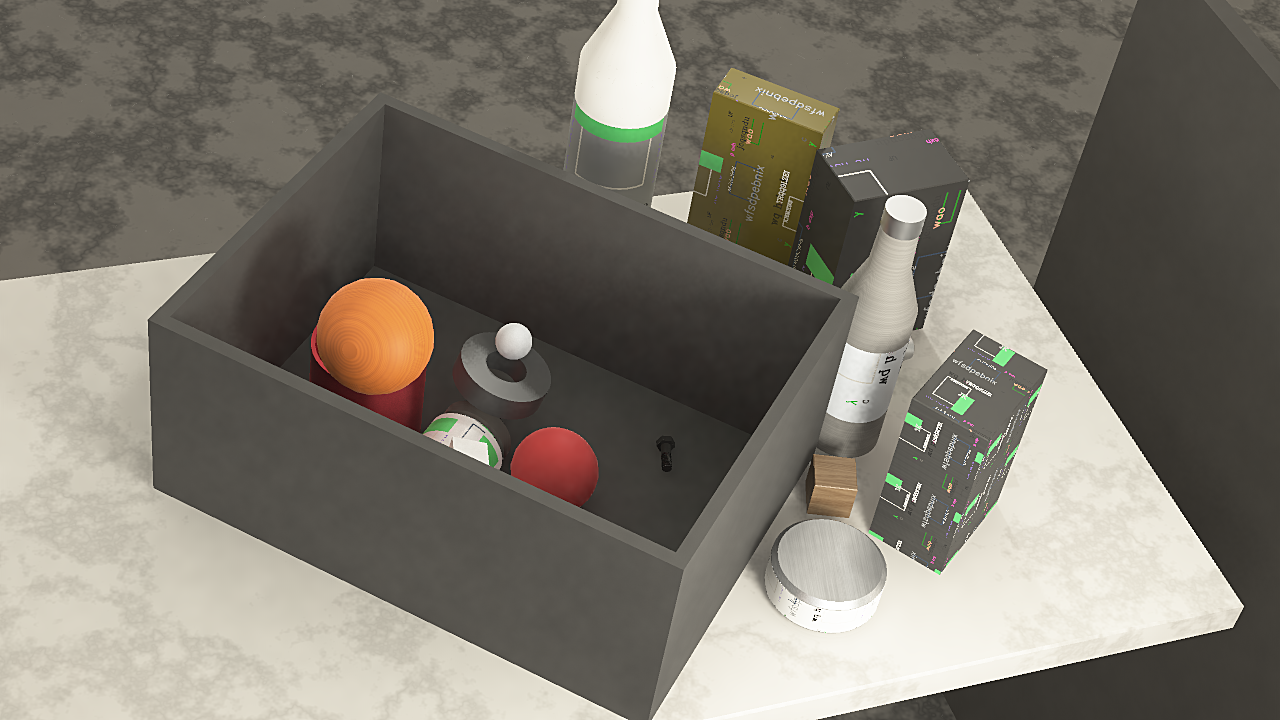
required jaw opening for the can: 0.3 feet
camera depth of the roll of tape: 5.1 feet
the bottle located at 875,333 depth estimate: 5.2 feet
